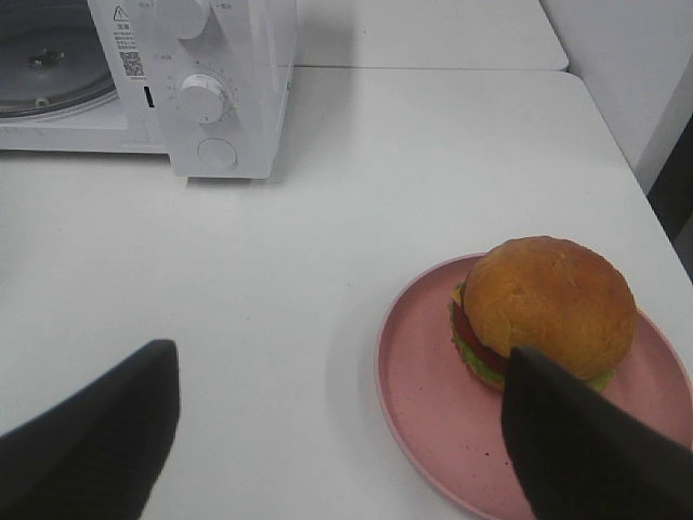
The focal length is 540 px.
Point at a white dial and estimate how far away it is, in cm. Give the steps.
Location: (181, 18)
Endpoints: (158, 20), (207, 20)
Apparent size = 207 - 158 = 49 px
Actual size: about 3.5 cm
Depth = focal length * actual size / apparent size = 540 * 3.5 / 49 = 38.6 cm
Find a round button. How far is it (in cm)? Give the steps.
Location: (218, 152)
Endpoints: (197, 151), (236, 154)
Apparent size = sqrt((236 - 197)^2 + (154 - 151)^2) = 39 px
Actual size: about 3.6 cm
Depth = focal length * actual size / apparent size = 540 * 3.6 / 39 = 49.8 cm
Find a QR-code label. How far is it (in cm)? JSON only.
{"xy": [131, 59], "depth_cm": 43.7}
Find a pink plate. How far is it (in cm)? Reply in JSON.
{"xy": [441, 412], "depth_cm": 35.7}
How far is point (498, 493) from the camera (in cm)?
31.8
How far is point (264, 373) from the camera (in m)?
0.388
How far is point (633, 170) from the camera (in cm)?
56.1
